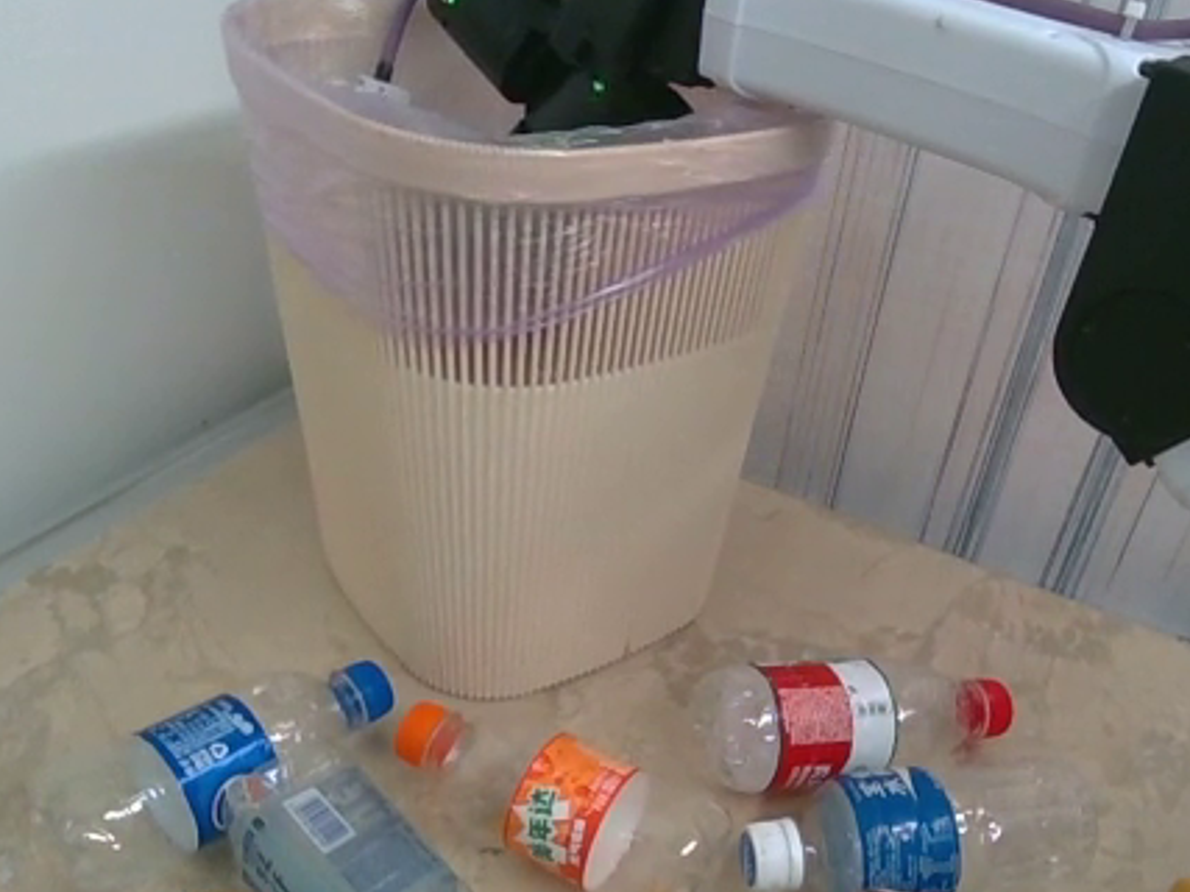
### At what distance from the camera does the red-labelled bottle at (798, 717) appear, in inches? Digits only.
20

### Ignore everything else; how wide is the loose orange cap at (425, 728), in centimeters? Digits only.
3

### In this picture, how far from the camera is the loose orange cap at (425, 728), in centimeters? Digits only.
51

